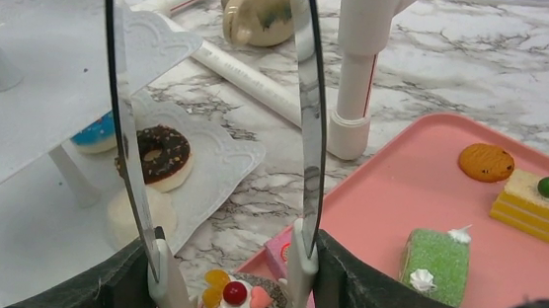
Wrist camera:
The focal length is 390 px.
> Width of the orange round at (485, 162) greater than 0.069 meters? Answer yes or no.
No
> Tell me how far into the scene the yellow cake slice at (520, 206) sits, measured from the camera. Use meters.
0.272
